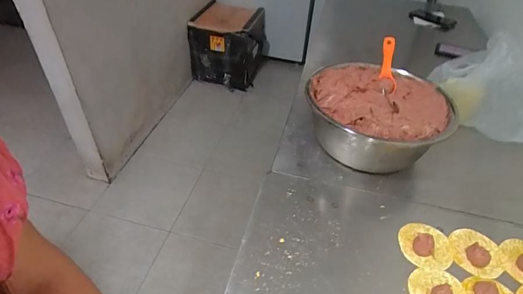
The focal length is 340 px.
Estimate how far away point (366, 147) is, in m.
0.625
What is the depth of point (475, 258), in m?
0.529
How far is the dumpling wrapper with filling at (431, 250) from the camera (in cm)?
54.7
